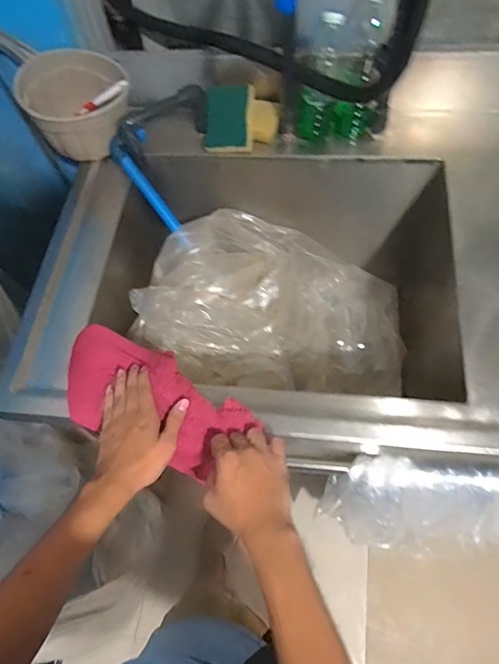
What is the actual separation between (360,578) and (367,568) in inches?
1.27

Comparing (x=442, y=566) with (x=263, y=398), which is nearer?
(x=263, y=398)

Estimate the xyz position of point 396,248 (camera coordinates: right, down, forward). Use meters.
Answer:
(0.297, -0.169, 0.940)

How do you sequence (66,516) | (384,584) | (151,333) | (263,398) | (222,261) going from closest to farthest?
(66,516) < (263,398) < (151,333) < (222,261) < (384,584)

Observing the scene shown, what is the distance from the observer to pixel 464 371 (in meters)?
0.596

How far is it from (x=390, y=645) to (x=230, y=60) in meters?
1.367

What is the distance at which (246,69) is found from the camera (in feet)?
2.649

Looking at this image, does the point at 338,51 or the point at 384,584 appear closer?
the point at 338,51

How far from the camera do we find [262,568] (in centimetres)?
41.0

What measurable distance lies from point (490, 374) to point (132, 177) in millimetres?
630

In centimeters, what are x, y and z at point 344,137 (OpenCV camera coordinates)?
(16.7, -34.2, 82.2)

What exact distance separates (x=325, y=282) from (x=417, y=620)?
0.913 m

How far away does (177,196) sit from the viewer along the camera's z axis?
0.874 metres

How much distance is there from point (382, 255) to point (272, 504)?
0.669 meters

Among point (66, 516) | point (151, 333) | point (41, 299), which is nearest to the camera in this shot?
point (66, 516)

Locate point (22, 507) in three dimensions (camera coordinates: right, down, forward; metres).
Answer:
(-0.356, 0.276, 0.722)

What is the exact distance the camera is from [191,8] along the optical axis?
85.0 centimetres

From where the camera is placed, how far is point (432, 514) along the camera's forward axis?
0.881 metres

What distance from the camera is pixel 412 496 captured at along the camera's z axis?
0.834m

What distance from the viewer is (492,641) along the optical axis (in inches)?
45.93

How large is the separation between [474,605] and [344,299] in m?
0.885

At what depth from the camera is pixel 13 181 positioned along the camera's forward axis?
2.833 feet
